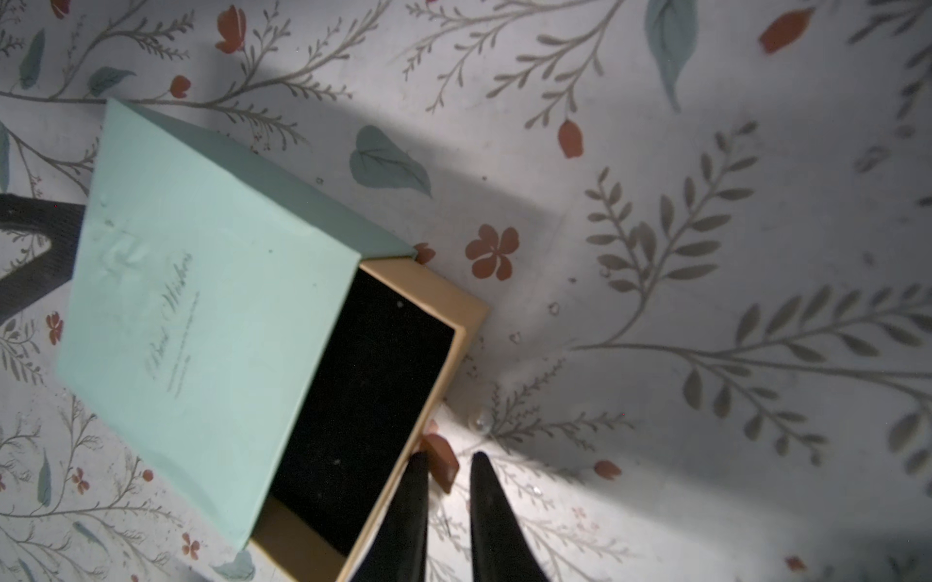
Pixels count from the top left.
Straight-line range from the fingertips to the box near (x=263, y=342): 6.3 cm.
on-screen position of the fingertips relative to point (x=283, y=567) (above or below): Above.
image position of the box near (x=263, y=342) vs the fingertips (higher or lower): Higher.
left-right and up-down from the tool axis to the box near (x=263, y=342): Left by 5.2 cm, up by 3.5 cm.
